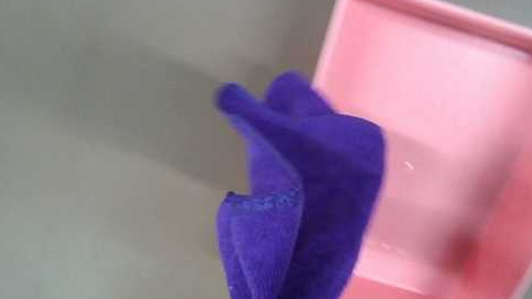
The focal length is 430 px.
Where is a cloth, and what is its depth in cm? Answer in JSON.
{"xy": [288, 234], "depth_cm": 16.4}
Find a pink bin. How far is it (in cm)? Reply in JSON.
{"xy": [502, 115], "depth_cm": 44.1}
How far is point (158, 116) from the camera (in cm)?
47.4
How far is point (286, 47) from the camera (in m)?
0.436
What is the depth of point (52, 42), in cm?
45.2
